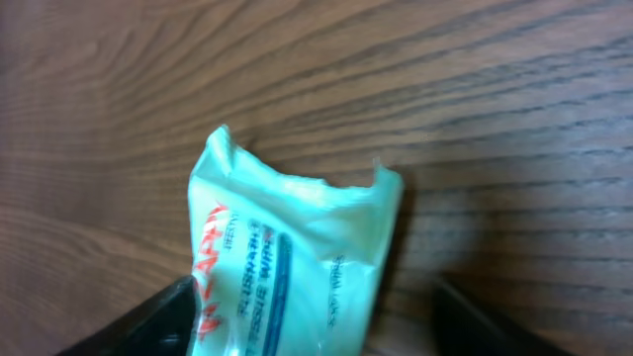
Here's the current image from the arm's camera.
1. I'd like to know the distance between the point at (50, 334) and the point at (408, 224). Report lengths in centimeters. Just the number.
25
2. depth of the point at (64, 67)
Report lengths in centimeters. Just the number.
24
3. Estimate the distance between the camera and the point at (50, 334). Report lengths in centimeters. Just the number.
21
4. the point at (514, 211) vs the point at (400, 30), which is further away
point at (400, 30)
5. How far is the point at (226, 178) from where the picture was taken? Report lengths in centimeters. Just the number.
12
